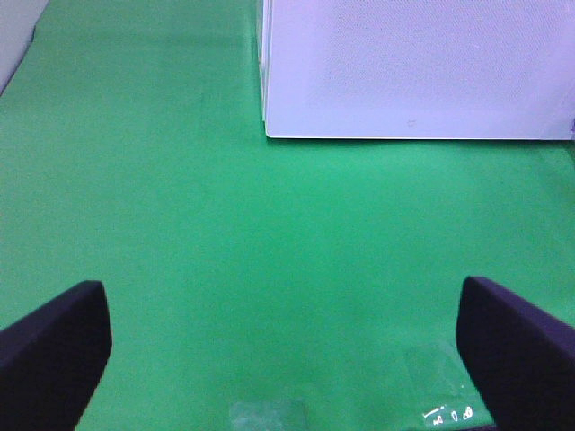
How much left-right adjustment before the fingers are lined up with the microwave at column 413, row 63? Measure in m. right by 0.135
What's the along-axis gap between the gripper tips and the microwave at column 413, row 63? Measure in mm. 366
